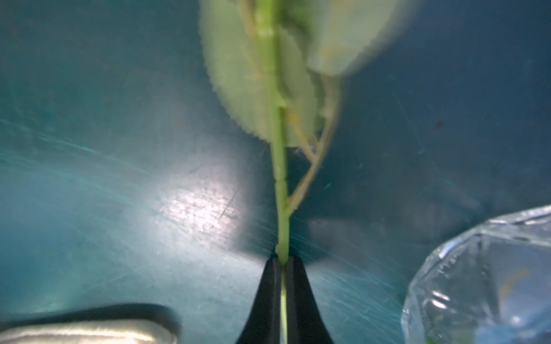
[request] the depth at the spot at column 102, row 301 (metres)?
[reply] About 0.103 metres
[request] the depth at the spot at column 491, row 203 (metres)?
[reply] About 0.080 metres
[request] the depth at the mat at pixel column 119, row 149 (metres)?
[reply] About 0.074 metres
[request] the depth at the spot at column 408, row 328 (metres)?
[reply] About 0.102 metres
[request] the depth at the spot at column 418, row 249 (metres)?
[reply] About 0.088 metres
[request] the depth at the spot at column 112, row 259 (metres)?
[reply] About 0.095 metres
